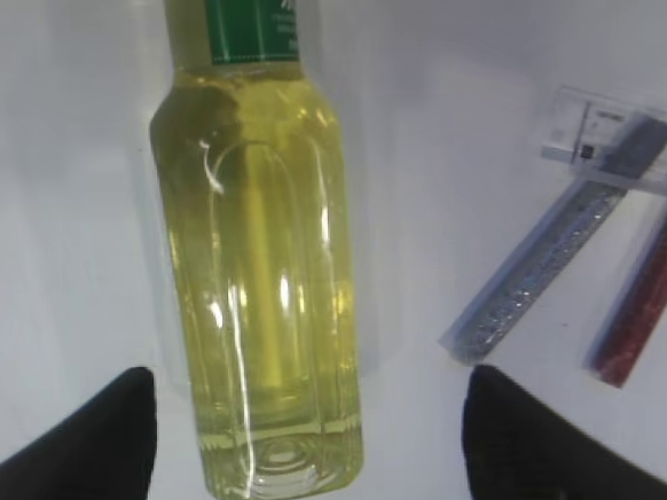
### Pulling a string tight with the bottle at 257,276 as the anchor and the silver glue stick at 541,270 as the far end, which way does it stretch in the image, right or left?
Right

### Suppose two copies of the silver glue stick at 541,270 slid sideways at the same speed in opposite directions. Which way, left or right, is the one that exits the photo last going?
Left

